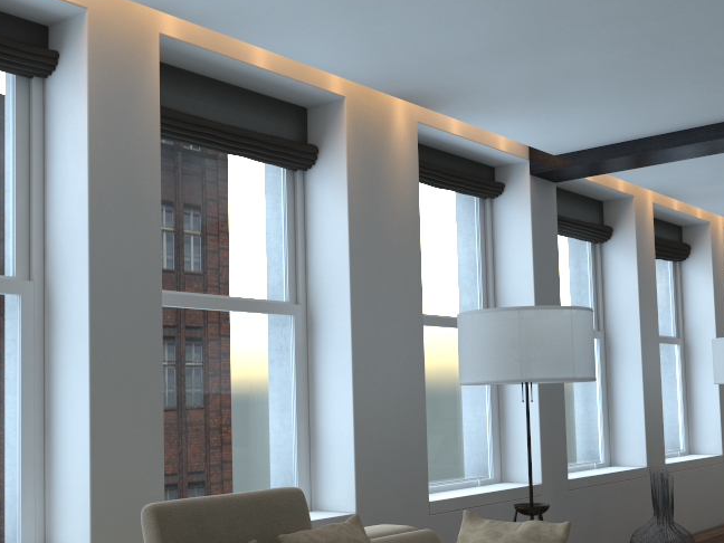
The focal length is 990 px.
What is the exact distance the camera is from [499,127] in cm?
639

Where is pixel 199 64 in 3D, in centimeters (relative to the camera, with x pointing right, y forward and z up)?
(-82, 503, 104)

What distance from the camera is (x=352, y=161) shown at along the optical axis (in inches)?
222

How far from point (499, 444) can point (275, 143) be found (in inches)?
119

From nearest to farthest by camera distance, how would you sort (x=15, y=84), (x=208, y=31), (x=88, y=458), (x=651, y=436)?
(x=88, y=458), (x=15, y=84), (x=208, y=31), (x=651, y=436)

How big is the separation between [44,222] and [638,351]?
18.7 feet

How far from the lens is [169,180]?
16.6 ft

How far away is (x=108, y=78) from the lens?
171 inches

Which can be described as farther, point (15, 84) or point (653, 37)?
point (653, 37)

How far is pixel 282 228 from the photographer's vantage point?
18.6 feet

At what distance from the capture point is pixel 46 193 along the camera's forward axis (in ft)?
14.4

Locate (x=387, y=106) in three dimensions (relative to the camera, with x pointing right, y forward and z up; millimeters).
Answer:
(147, 5962, 976)

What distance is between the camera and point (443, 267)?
693cm

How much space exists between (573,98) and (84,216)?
2999 mm

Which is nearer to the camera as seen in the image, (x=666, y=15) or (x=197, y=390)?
(x=666, y=15)

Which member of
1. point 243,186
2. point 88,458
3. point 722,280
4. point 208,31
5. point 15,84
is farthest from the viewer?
point 722,280

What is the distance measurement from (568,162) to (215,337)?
316 cm

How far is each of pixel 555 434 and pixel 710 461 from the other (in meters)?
3.10

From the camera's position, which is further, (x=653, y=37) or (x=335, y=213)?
(x=335, y=213)

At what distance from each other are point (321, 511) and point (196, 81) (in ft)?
7.99

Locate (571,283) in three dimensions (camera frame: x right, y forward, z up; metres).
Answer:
(1.77, 8.44, -0.10)

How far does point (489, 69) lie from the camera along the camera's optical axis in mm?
5273

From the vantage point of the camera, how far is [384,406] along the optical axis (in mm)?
5645
